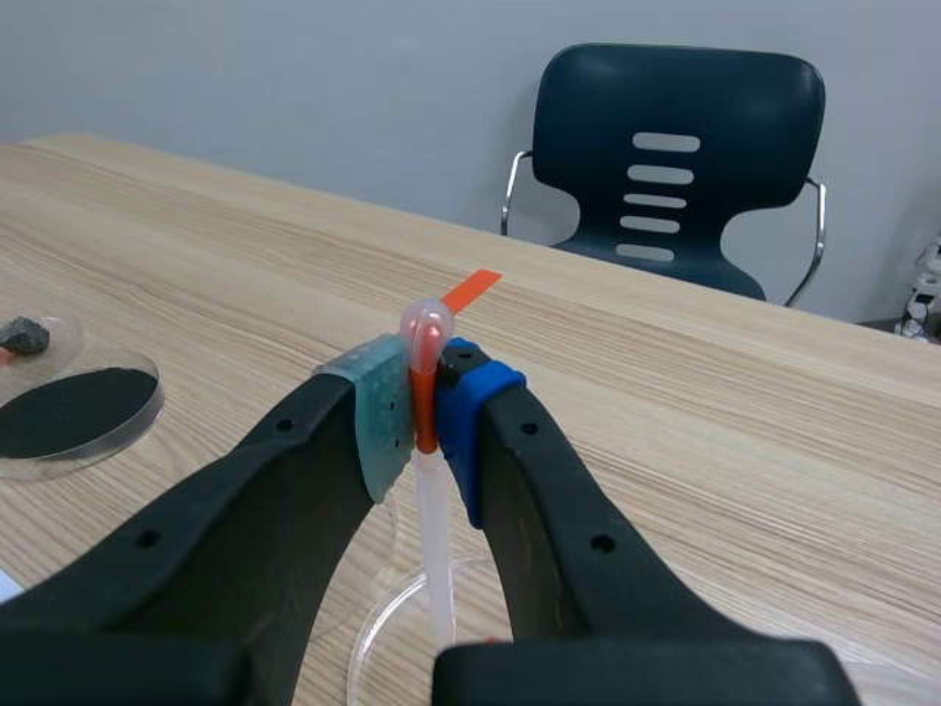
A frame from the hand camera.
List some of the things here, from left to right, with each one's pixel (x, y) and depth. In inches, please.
- clear petri dish: [21, 374], 12.9 in
- black rock: [22, 336], 13.0 in
- clear petri dish: [59, 416], 11.7 in
- black powder: [66, 414], 11.8 in
- clear petri dish: [362, 575], 9.0 in
- clear petri dish: [394, 653], 8.0 in
- orange tape strip: [477, 284], 16.6 in
- dark blue chair: [657, 149], 37.9 in

